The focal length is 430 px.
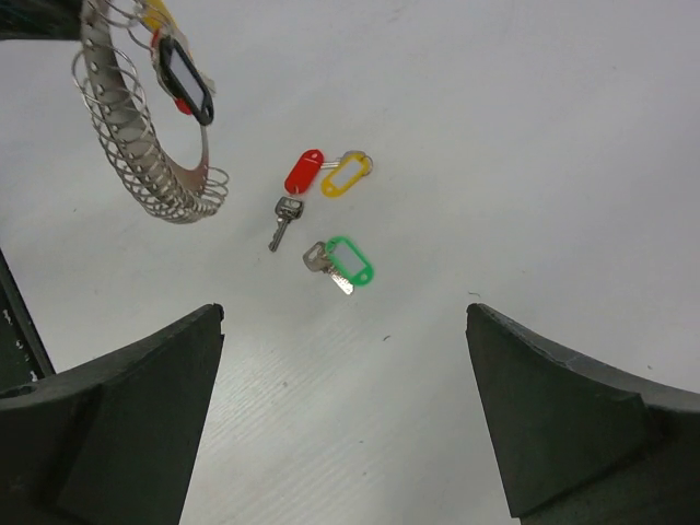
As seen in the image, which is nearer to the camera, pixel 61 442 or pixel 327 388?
pixel 61 442

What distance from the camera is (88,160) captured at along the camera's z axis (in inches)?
16.70

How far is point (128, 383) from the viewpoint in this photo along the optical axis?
0.085 metres

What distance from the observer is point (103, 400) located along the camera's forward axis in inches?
2.98

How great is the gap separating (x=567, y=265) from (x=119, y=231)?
38.4 centimetres

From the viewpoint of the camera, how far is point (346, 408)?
0.309 m

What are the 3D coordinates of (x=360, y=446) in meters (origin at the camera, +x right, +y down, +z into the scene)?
(0.007, 0.128, 0.299)

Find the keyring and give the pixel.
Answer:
(131, 164)

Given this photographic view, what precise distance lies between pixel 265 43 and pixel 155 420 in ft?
1.446

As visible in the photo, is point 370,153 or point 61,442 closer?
point 61,442

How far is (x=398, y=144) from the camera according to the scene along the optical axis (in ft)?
1.242

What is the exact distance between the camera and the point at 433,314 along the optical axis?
1.060 feet

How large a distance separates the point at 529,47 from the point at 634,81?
9.5 centimetres

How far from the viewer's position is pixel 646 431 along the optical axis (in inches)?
2.38

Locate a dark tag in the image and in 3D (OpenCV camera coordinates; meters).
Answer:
(184,82), at (-0.079, -0.086, 0.201)

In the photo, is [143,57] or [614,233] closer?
[614,233]

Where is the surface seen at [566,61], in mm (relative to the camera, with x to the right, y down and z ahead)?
(196, -183, 384)

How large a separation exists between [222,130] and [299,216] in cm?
12.7

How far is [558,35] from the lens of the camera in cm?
39.5
